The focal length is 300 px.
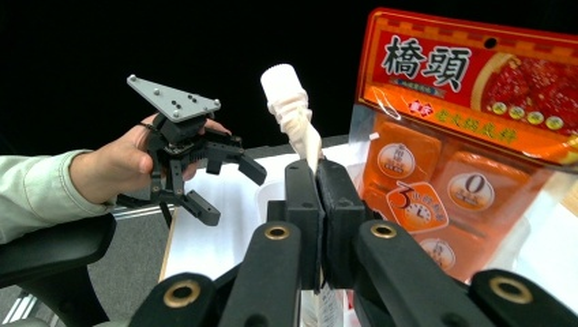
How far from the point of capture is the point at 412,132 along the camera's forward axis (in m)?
0.267

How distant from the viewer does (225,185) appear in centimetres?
47.3

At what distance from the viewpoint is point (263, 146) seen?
4.505ft

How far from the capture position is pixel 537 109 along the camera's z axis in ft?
0.689

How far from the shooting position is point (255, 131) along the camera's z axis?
1.290m

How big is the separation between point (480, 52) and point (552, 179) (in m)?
0.111

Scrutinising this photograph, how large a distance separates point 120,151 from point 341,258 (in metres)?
0.320

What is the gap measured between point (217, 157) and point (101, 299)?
3.625 ft

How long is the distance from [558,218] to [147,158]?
483mm

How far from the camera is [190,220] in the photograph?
426mm

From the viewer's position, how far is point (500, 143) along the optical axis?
230 mm

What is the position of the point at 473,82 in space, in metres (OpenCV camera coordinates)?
(0.142, -0.062, 0.226)

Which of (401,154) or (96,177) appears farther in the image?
(96,177)

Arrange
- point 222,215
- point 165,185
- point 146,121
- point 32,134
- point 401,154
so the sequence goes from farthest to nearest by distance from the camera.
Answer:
point 32,134, point 222,215, point 146,121, point 165,185, point 401,154

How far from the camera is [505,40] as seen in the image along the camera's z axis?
0.661 ft

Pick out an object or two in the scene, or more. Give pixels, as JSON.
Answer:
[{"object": "pouch", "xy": [293, 113]}]

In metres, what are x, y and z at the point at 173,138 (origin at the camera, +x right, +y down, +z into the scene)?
(-0.123, -0.027, 0.317)

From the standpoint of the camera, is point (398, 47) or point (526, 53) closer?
point (526, 53)
